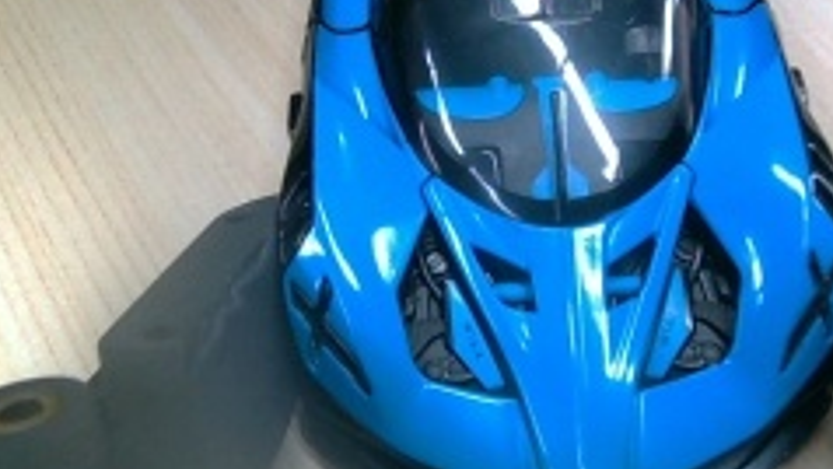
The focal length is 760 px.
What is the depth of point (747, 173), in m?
0.081
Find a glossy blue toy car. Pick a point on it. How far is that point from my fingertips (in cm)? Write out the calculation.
Where the fingertips would meet: pixel (555, 242), depth ≈ 11.2 cm
Glossy blue toy car: pixel (565, 246), depth ≈ 7.7 cm
Ahead = object depth - fingertip depth = 7.7 - 11.2 = -3.5 cm
Right of the fingertips ≈ -0.2 cm
Down from the fingertips ≈ -0.2 cm
Total distance = √(ahead² + right² + down²) = √((-3.5)² + (-0.2)² + (-0.2)²) = 3.5 cm
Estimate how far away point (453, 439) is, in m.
0.073
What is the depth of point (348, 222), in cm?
7.8
